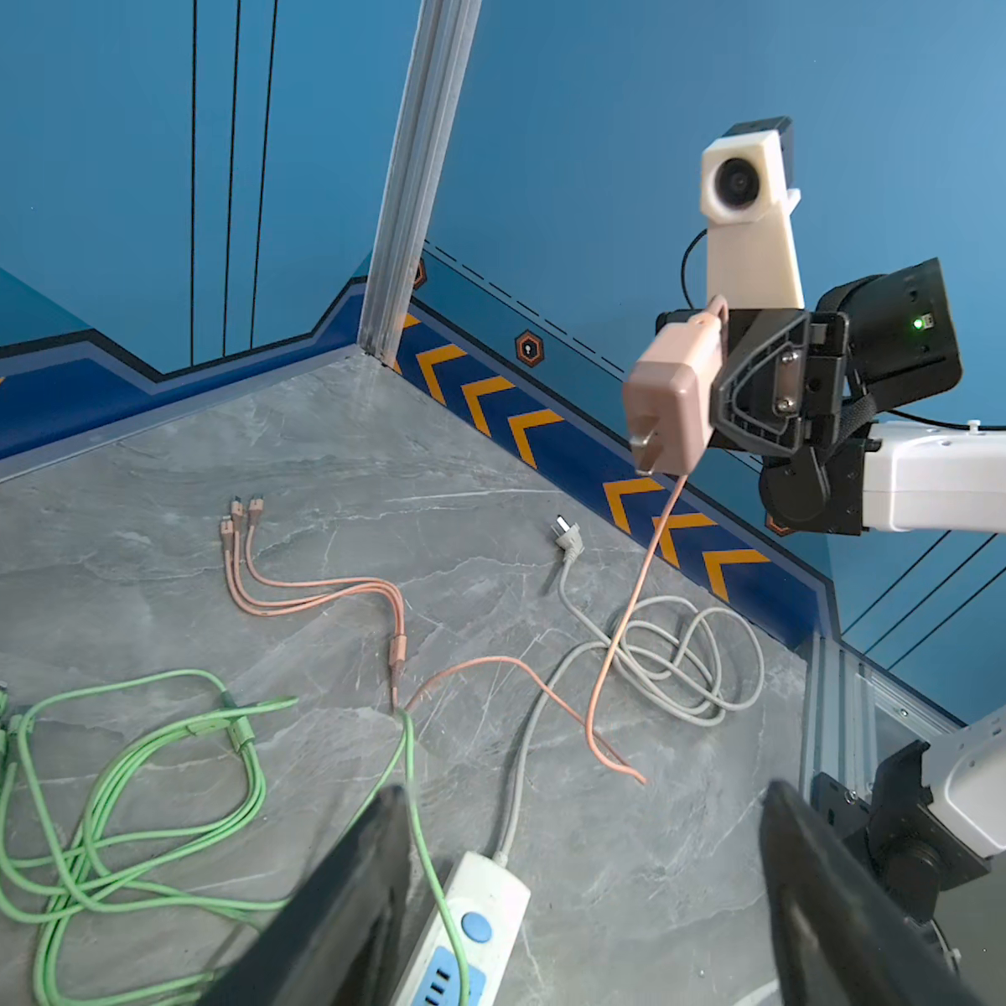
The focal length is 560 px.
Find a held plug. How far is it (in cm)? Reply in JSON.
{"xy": [673, 396], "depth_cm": 20.4}
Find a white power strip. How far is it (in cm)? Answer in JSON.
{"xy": [474, 931], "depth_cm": 34.1}
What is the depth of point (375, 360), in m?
0.835
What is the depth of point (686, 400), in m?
0.204
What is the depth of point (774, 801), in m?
0.089
